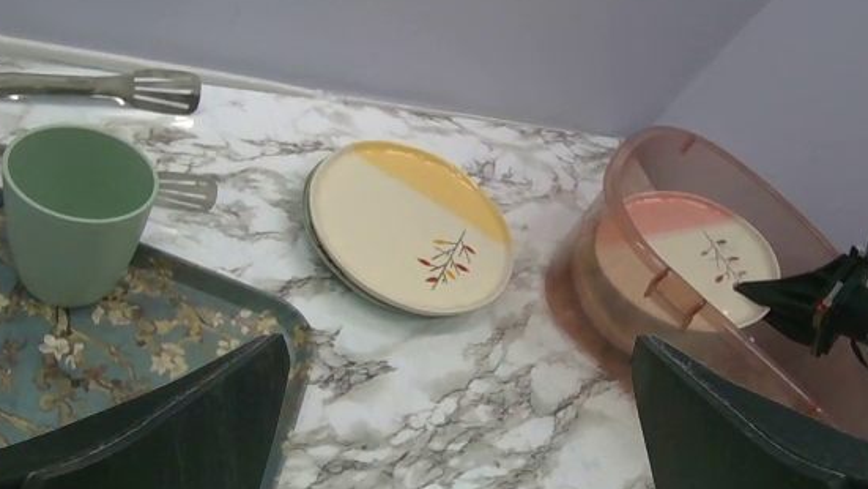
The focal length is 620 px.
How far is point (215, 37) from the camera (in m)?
0.59
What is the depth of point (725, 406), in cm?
9.8
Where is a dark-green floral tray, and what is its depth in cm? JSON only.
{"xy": [55, 368], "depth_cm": 38.6}
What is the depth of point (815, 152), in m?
0.83
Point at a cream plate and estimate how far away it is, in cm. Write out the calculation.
Location: (402, 220)
Endpoints: (311, 180), (507, 278)
Span in pixels = √((507 - 311)² + (278 - 180)²) = 219 px
Actual span ≈ 20.6 cm
Distance = focal length · actual span / span in pixels = 620 · 20.6 / 219 = 58.3 cm
